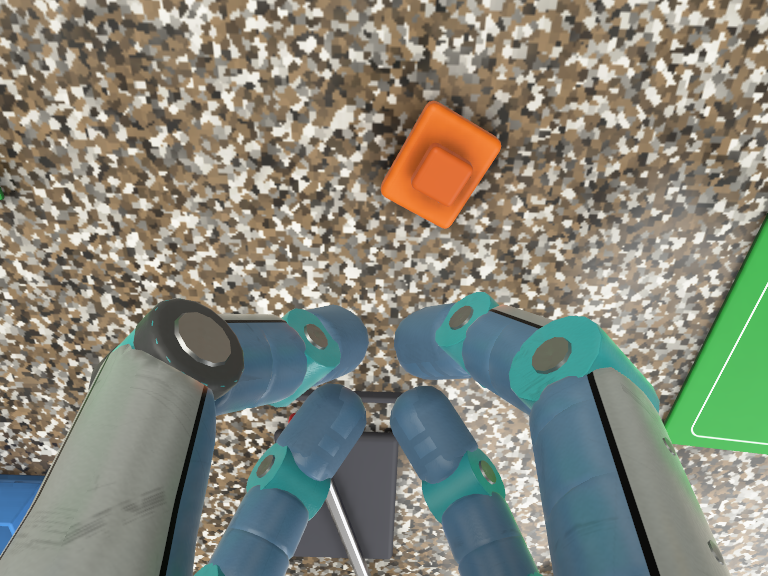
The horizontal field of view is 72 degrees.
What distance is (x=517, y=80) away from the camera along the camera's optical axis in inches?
9.60

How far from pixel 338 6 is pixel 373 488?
0.286m

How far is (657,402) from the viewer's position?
0.240ft

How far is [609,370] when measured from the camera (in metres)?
0.066

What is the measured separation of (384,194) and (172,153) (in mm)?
107

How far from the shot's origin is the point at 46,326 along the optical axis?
0.310 metres

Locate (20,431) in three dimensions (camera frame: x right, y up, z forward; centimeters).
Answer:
(-23.8, -9.4, 34.8)

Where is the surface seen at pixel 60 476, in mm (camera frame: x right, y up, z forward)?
(-31, -18, 52)

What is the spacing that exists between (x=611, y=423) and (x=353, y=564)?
37.3 centimetres

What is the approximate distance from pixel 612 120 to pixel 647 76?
0.075 ft

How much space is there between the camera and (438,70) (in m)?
0.242

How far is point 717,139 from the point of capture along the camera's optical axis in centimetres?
25.5

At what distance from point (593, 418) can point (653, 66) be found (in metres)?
0.235

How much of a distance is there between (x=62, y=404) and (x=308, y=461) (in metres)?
0.292

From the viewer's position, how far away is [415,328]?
0.360 feet

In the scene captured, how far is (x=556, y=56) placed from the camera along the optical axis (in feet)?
0.784

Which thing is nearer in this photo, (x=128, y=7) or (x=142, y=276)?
(x=128, y=7)

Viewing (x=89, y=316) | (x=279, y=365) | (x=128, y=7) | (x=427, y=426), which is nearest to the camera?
(x=279, y=365)

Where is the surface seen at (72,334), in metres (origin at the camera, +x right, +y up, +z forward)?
(-0.183, -0.027, 0.312)

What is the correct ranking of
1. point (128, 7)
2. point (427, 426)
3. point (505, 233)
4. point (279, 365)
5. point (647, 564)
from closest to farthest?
point (647, 564)
point (279, 365)
point (427, 426)
point (128, 7)
point (505, 233)

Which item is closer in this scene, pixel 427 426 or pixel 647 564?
pixel 647 564

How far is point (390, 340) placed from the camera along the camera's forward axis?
31.1 centimetres

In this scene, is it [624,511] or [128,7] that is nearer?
[624,511]
